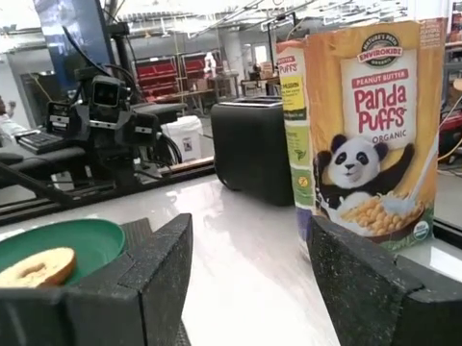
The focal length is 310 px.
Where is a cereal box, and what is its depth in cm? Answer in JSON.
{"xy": [360, 72], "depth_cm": 30.9}
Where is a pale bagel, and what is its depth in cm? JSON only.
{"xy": [43, 269], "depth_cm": 41.0}
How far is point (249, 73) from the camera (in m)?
5.132
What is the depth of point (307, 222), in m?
0.354
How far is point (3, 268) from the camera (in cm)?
46.9
